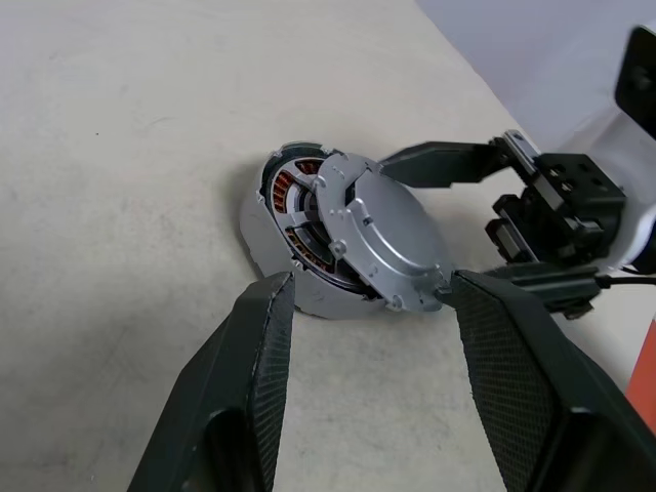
### What is the distance between the camera and the spot at pixel column 288, row 264? Answer in millimeters. Number only.
166

### Camera-to-spot at pixel column 28, row 380 range? Answer in millimeters. Number only.
114

### Between the spot at pixel column 304, row 191 and the spot at pixel column 198, row 89, which is nearer the lens?
spot at pixel column 304, row 191

### Guess how far the spot at pixel column 25, row 187 is from the lens. Answer in millimeters. Number only.
143

### distance camera the spot at pixel column 396, row 321
Answer in millimeters. Number only.
218

### Work out how far the spot at pixel column 197, row 326 is from the camera's viewpoint. Answer in millimeters. Number only.
153

### Find the real distance, not the image one, between the spot at pixel column 198, row 89 and the spot at pixel column 304, row 191. Answer in millimeters. Number only.
98

### How far off is the spot at pixel column 288, row 264 from the spot at pixel column 197, row 326? Answer in millimeters. Number only.
42

